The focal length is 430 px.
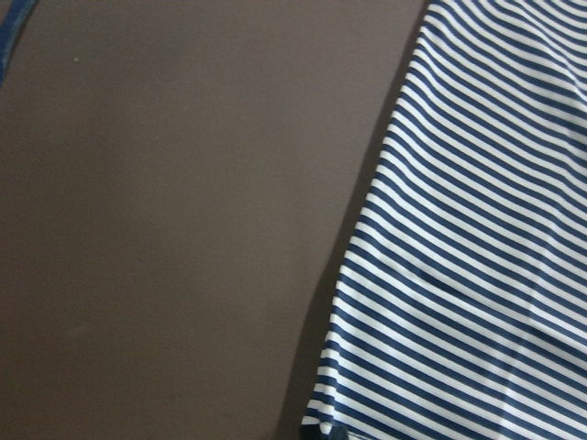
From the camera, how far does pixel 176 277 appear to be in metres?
0.17

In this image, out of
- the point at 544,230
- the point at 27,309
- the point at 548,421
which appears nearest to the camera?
the point at 27,309

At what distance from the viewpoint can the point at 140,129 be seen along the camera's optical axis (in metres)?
0.18

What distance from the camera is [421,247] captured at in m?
0.20

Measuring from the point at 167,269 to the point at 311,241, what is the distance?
6.0 cm

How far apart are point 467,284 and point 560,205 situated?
7.2cm

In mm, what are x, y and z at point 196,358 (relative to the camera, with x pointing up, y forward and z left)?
(-54, 168, 38)

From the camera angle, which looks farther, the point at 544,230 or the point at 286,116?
the point at 544,230

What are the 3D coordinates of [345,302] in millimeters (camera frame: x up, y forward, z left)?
(-35, 184, -22)

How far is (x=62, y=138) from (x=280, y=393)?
5.47 inches

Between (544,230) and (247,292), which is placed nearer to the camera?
(247,292)

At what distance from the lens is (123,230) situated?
0.17 m

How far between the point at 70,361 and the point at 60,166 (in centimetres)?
7.9

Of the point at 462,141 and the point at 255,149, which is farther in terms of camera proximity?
the point at 462,141

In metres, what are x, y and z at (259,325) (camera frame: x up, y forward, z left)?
(-0.042, 0.173, 0.014)

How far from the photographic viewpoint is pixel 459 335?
7.65 inches

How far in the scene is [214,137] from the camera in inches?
7.35

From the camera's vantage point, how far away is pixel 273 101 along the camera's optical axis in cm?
19.2

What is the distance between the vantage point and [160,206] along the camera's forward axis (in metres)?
0.18

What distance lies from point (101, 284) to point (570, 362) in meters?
0.21

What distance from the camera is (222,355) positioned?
0.17 meters

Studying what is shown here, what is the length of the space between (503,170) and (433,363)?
10.7cm

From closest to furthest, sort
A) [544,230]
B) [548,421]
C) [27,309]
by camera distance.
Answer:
[27,309] → [548,421] → [544,230]
